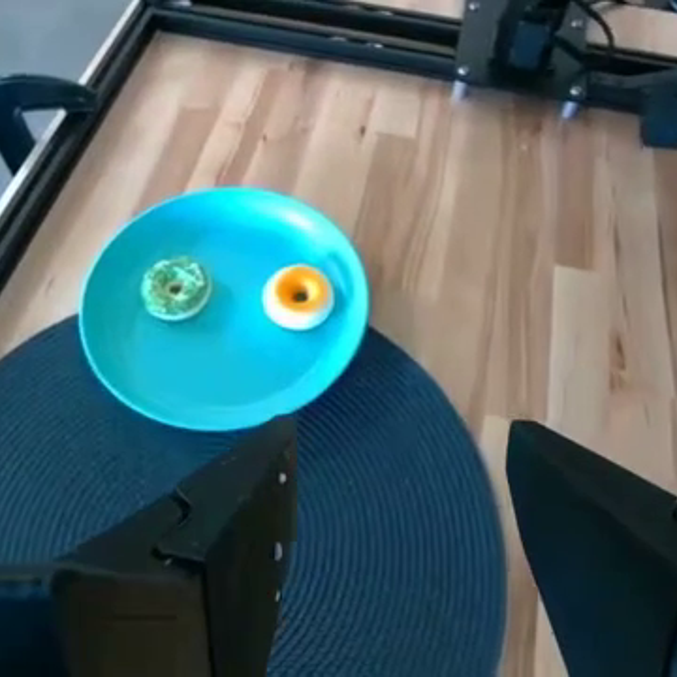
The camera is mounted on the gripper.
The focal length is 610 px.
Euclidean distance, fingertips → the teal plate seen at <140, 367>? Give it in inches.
Distance is 14.2 inches.

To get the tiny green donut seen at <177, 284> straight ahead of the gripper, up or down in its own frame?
Go down.

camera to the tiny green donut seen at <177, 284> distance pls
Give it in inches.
Its depth is about 17.5 inches.

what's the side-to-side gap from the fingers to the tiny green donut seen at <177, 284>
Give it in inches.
Close to 5.7 inches to the left.

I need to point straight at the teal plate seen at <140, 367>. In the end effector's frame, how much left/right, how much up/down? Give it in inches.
Move 6.6 inches to the left and 4.2 inches down.

